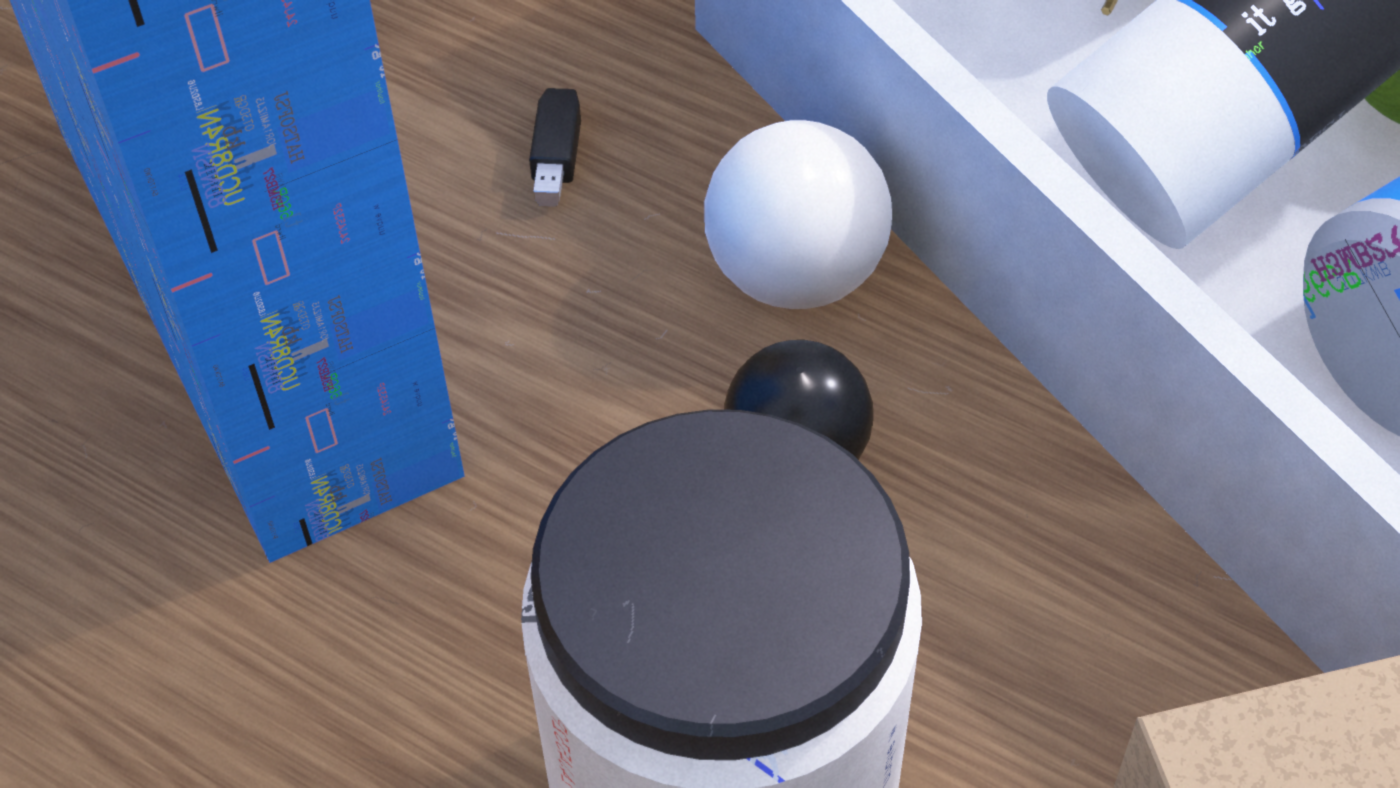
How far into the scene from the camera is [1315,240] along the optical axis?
1.947ft

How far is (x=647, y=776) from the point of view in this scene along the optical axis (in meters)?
0.439

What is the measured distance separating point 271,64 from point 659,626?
149mm

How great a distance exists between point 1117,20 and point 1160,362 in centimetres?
19.1

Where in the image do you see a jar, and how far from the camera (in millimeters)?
(721, 612), 439 millimeters

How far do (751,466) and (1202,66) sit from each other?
0.654ft

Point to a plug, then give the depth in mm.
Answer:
(554, 143), 670 mm

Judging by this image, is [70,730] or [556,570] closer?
[556,570]

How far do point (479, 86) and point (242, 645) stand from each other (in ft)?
0.719

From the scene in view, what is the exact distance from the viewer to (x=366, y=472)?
58.4 centimetres

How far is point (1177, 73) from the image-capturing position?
1.880 feet

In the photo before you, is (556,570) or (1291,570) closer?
(556,570)

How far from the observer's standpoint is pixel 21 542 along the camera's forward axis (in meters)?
0.600

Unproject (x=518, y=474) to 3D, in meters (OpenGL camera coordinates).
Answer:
(-0.053, -0.024, -0.611)

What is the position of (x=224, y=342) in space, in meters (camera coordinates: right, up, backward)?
(-0.117, 0.013, -0.515)

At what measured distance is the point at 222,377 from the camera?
0.524 meters

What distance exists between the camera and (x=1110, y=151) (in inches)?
23.32

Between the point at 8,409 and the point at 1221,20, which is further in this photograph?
the point at 8,409

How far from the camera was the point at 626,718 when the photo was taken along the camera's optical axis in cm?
42.9
